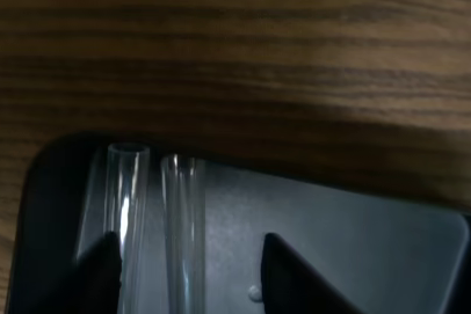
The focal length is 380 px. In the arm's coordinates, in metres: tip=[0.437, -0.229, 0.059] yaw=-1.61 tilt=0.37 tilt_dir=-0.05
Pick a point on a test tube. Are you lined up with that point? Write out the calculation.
Test tube: at (181, 167)
Spot straight below the gripper: (191, 187)
Offset right in the image ≈ -0.004 m
Offset up in the image ≈ 0.008 m
Image right, in the arm's axes = (cos(yaw), sin(yaw)) = (cos(-1.61), sin(-1.61)) = (-0.039, -0.999)
Image up, in the arm's axes = (-sin(yaw), cos(yaw)) = (0.999, -0.039)
Move = offset right * image right + offset up * image up = -0.004 * (-0.039, -0.999) + 0.008 * (0.999, -0.039) = (0.008, 0.004) m
Goal = tip + move = (0.437, -0.229) + (0.008, 0.004) = (0.445, -0.225) m
Length of the move = sqrt(0.008^2 + 0.004^2) = 0.009 m
Lined up (within 0.02 m)? 0.009 < 0.02, so yes
